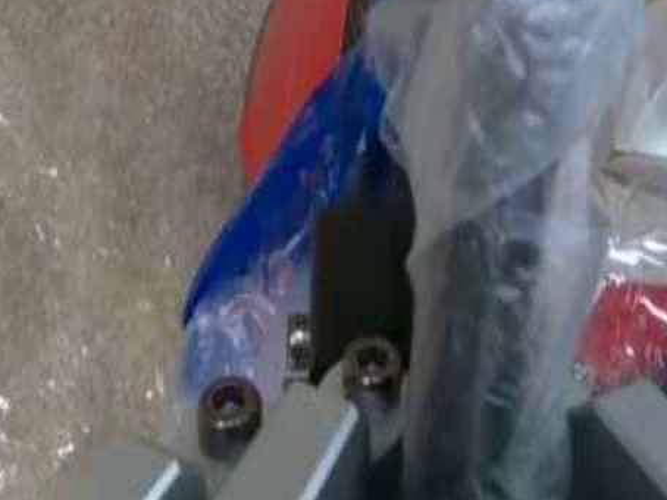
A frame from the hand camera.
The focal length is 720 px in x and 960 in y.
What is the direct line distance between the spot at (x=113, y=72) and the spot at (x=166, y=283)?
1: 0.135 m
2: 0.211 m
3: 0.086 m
3
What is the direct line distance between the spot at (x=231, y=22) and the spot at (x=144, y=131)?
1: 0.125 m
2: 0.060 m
2
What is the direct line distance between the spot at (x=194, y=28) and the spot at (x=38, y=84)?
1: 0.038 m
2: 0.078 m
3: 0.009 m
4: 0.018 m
2
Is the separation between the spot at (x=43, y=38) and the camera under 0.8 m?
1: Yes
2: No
1
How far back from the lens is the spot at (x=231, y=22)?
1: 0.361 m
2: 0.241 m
1
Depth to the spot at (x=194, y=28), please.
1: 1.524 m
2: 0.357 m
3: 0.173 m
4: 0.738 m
2
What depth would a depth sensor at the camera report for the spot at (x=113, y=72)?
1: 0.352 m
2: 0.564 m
1
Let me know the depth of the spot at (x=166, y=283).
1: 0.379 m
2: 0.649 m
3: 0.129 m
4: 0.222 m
1
